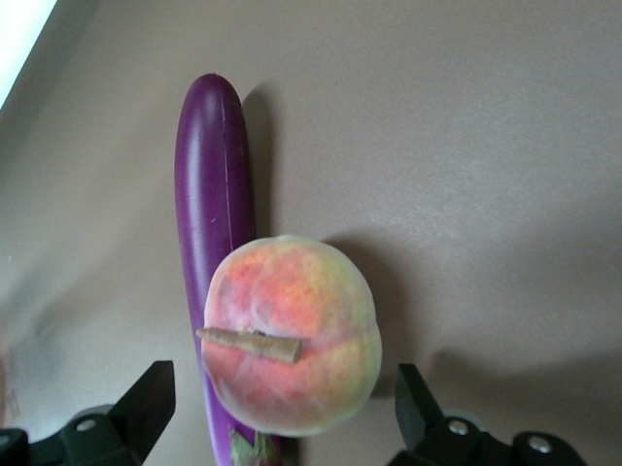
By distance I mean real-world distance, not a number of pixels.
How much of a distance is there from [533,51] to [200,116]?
0.155 meters

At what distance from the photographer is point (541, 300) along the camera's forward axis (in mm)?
150

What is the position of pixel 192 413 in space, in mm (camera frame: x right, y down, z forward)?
(-84, 124, 259)

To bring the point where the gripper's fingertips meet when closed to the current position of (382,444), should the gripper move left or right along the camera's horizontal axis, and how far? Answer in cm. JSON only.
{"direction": "right", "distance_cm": 4.5}

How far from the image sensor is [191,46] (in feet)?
0.845

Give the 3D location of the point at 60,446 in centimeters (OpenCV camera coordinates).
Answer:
(-6.7, 5.6, 9.8)

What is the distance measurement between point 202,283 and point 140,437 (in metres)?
0.090

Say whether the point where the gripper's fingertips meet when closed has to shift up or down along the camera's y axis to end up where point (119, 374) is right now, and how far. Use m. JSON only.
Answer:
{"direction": "down", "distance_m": 0.056}

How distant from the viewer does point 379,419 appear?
187mm

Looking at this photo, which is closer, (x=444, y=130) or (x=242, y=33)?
(x=444, y=130)

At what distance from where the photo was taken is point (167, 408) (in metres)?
0.143

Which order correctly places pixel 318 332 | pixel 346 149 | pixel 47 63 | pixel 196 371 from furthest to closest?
pixel 47 63, pixel 196 371, pixel 346 149, pixel 318 332

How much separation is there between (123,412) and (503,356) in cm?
14.5

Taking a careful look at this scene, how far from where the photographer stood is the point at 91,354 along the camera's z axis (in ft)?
1.093

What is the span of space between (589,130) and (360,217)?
10.0 cm

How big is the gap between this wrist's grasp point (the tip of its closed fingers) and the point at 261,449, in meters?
0.064

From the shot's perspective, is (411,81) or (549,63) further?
(411,81)

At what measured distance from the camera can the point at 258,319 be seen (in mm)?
146

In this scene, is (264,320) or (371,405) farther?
(371,405)

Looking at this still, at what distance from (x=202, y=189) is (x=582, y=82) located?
17.4cm

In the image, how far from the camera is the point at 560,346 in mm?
146

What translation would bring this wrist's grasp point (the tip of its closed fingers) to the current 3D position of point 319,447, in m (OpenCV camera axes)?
(0.014, 0.057, 0.041)

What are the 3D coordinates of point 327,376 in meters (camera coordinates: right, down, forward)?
(0.005, 0.053, 0.141)

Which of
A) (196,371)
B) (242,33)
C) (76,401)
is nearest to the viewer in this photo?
(242,33)

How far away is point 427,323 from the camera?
0.174 m

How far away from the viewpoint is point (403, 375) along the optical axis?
0.135 metres
